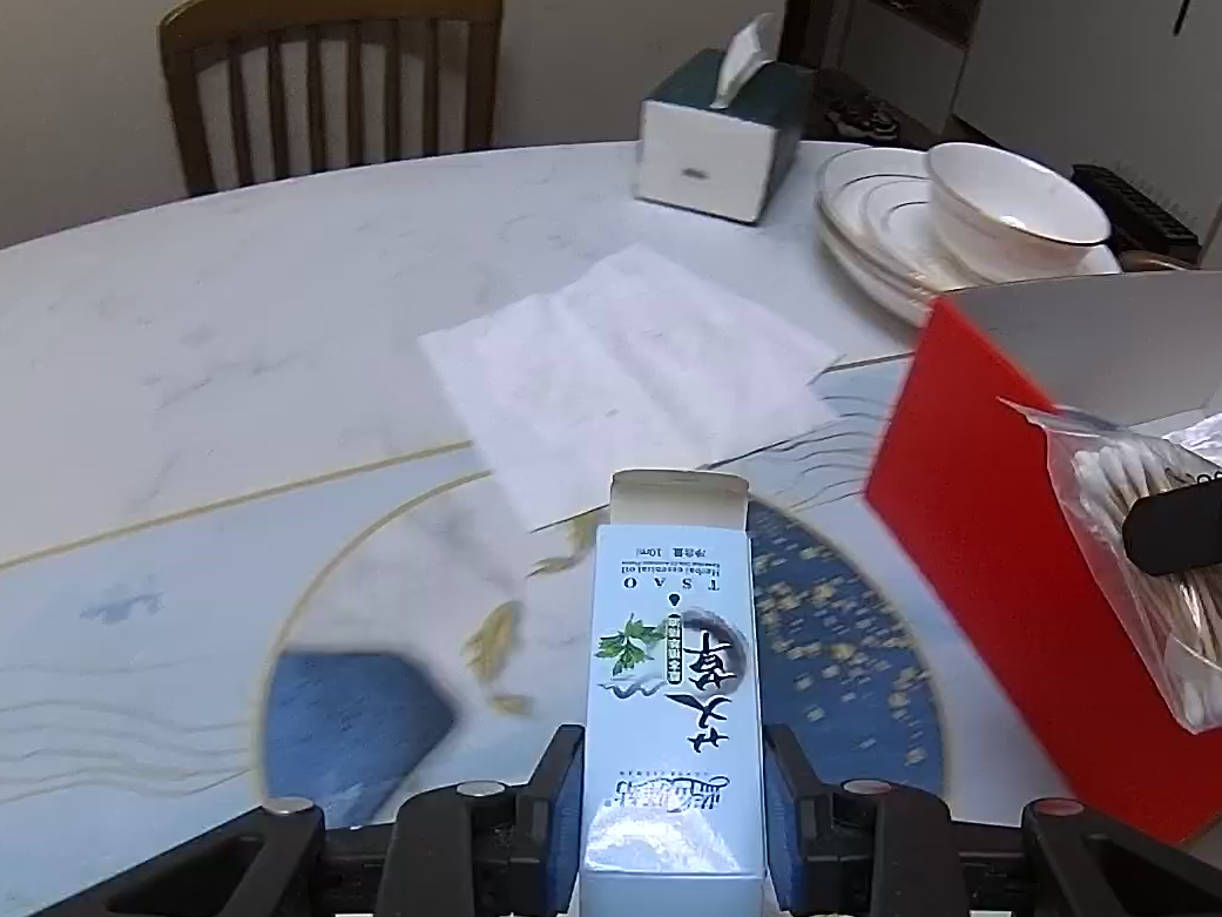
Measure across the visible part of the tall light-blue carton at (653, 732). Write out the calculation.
Real span ~ 3.0 cm
Edges: (586, 732), (761, 732)
Apparent span = 761 - 586 = 175 px
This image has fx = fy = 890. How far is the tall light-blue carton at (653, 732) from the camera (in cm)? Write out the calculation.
Depth = focal length * real span / apparent span = 890 * 3.0 / 175 = 15.3 cm
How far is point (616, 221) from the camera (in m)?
0.529
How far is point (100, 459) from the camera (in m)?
0.346
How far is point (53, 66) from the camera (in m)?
0.797
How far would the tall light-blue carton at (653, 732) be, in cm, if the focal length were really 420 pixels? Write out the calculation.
Depth = focal length * real span / apparent span = 420 * 3.0 / 175 = 7.2 cm
